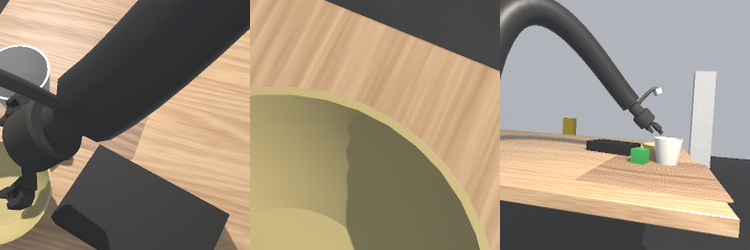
Prompt: how far away is point (x=295, y=242) from the camera in this shot
[cm] Tell me briefly.
Response: Estimated at 22.3 centimetres.

Prompt: Along the viewing direction, how far away is point (x=338, y=12), in cm? Answer in a sentence.
Response: I'd say 26.6 centimetres.

Prompt: Would you say point (x=337, y=10) is behind point (x=294, y=202), depth-wise, from the camera's view?
Response: Yes.

Prompt: Tell me how far into the scene point (x=483, y=214) sits, measured from the camera. [cm] Tell me briefly.
Response: 23.4 centimetres or so.

Prompt: How distant is point (x=294, y=202) from point (x=337, y=10), in cm? Tell me briefly.
Response: Around 8.8 centimetres, point to point.

Prompt: Between point (x=295, y=242) and point (x=483, y=214), what's the distance, in cm? Tell me briefly.
Response: Somewhere around 7.1 centimetres.

